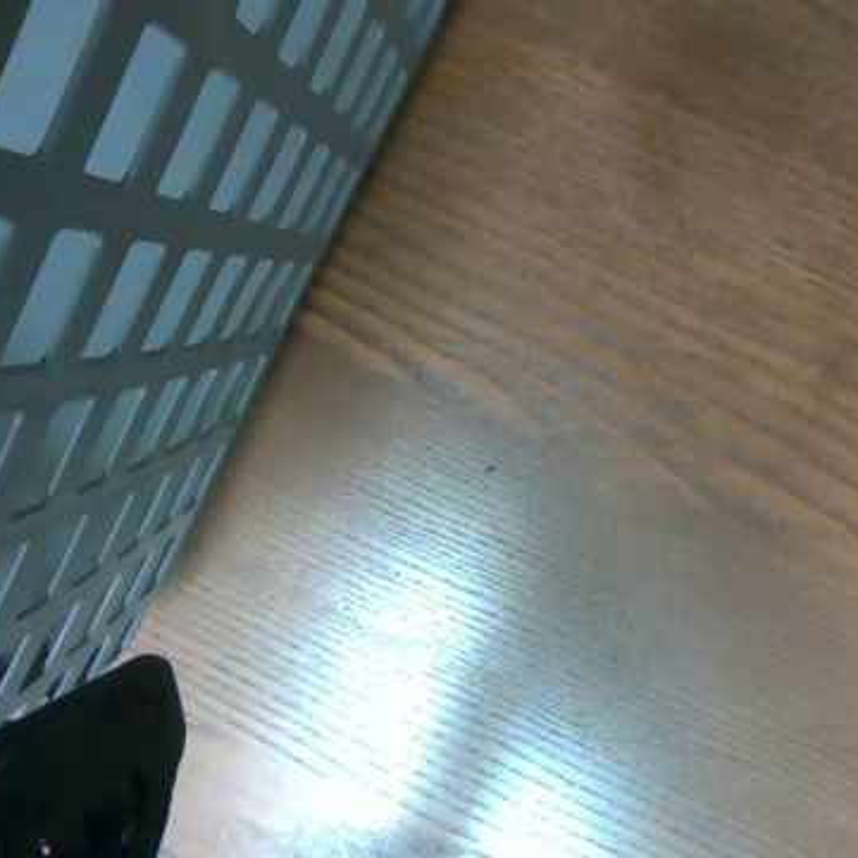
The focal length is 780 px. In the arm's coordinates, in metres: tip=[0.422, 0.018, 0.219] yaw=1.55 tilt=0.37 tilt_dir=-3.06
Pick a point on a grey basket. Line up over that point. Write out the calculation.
Grey basket: at (72, 165)
Spot straight below the gripper: (566, 463)
Offset right in the picture: about -0.079 m
Offset up in the picture: about 0.073 m
Picture right, in the arm's axes = (cos(yaw), sin(yaw)) = (cos(1.55), sin(1.55)) = (0.021, 1.000)
Picture up, in the arm's axes = (-sin(yaw), cos(yaw)) = (-1.000, 0.021)
Move = offset right * picture right + offset up * picture up = -0.079 * (0.021, 1.000) + 0.073 * (-1.000, 0.021) = (-0.075, -0.077) m
Target = tip + move = (0.422, 0.018) + (-0.075, -0.077) = (0.347, -0.059) m
Length of the move = sqrt((-0.075)^2 + (-0.077)^2) = 0.107 m
Already lined up (within 0.02 m)? 0.107 >= 0.02, so no
